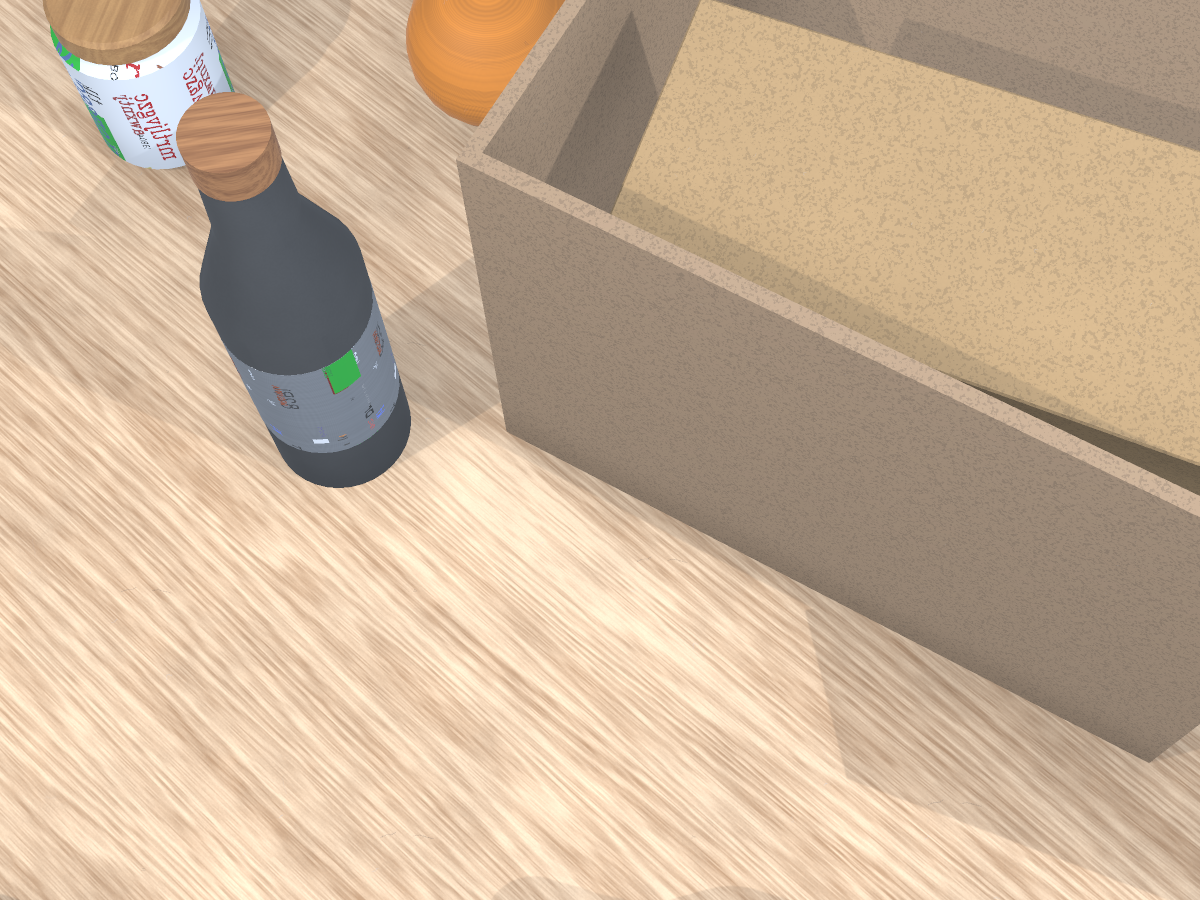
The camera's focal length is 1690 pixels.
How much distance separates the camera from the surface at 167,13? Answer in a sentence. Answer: The estimated depth of the surface at 167,13 from the camera is 28.1 inches.
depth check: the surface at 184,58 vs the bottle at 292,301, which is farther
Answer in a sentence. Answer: Comparing the surface at 184,58 with the bottle at 292,301, the object at greater depth is the surface at 184,58.
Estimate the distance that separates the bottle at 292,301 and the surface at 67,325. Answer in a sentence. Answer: The Euclidean distance from the bottle at 292,301 to the surface at 67,325 measures 8.7 inches.
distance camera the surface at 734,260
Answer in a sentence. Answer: The surface at 734,260 lies at roughly 21.9 inches from the camera.
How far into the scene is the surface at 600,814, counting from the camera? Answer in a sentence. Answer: From the lens, the surface at 600,814 is about 26.7 inches away.
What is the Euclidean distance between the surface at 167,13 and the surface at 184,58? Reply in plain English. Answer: Straight-line distance, the surface at 167,13 to the surface at 184,58: 1.0 inches.
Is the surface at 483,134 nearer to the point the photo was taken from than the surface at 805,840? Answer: yes
